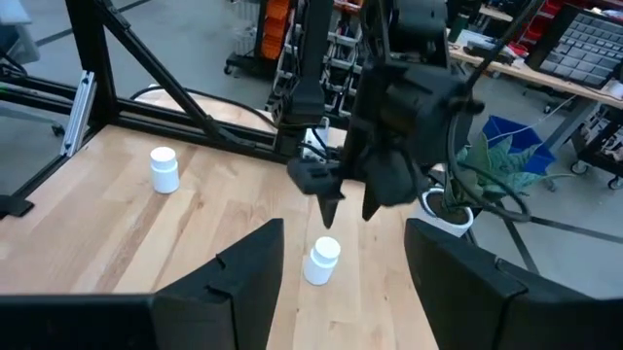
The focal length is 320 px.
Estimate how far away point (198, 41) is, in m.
3.017
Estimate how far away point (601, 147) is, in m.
2.711
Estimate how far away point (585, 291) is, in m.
1.737
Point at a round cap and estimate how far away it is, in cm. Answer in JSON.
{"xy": [163, 154], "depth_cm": 49.5}
